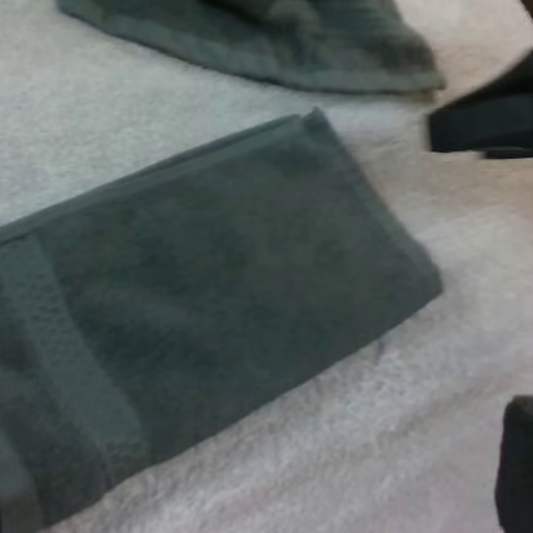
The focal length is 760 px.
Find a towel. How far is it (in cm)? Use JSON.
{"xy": [106, 329], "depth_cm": 37.7}
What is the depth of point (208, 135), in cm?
45.2
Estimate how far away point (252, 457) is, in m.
0.38
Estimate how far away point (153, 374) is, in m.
0.38
